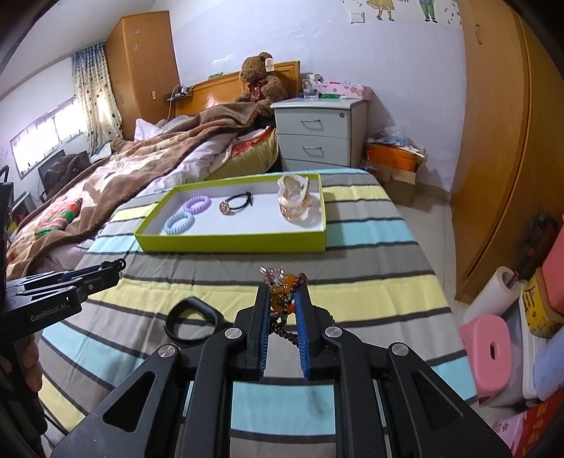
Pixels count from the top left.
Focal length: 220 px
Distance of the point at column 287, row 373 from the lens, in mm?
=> Depth: 153 mm.
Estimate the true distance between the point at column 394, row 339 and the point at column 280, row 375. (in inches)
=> It's about 4.1 in.
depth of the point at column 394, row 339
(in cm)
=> Roughly 15.9 cm from the viewpoint.
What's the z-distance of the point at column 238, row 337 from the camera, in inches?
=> It's 2.8 in away.
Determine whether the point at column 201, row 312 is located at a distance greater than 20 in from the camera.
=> No.
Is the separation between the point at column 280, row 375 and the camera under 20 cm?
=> Yes.
